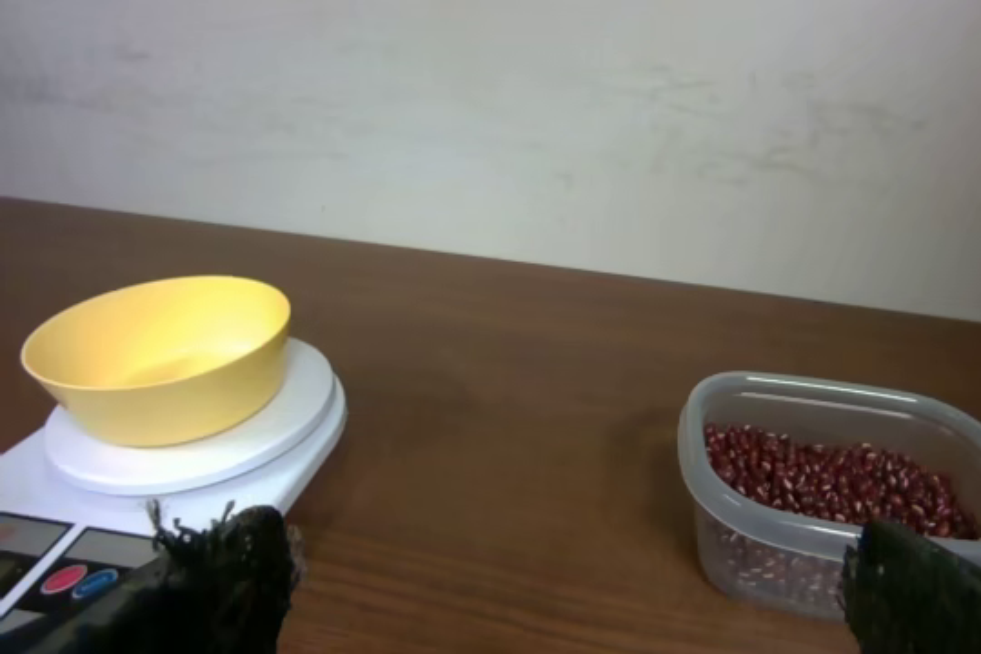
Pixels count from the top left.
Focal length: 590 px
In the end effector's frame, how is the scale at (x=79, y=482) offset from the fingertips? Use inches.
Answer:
9.5 inches left / 4.5 inches down / 6.0 inches forward
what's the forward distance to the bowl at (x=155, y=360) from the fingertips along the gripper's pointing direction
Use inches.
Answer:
9.4 inches
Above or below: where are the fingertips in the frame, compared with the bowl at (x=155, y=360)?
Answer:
below
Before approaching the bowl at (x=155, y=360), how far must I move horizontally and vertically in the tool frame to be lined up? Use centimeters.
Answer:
25.6 centimeters left / 9.4 centimeters down
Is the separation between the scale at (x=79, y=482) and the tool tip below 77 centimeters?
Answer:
yes
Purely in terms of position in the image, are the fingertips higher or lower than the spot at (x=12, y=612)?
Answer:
higher
